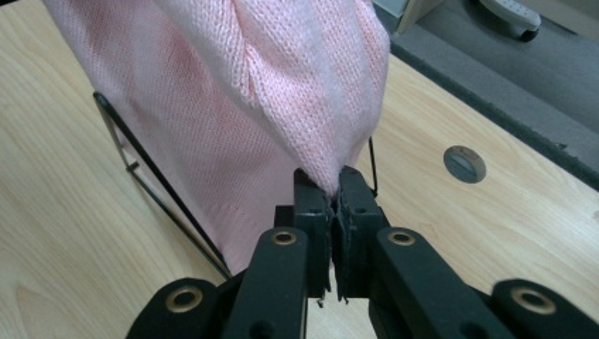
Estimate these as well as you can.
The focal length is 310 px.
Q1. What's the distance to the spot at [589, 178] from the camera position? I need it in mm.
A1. 1101 mm.

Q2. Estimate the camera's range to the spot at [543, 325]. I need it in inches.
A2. 1.9 in.

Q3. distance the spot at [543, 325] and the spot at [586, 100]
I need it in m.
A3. 1.758 m.

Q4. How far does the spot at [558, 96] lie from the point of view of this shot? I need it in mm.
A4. 1297 mm.

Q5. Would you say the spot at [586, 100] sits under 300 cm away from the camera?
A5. Yes.

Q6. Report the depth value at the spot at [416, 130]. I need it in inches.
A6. 14.2 in.

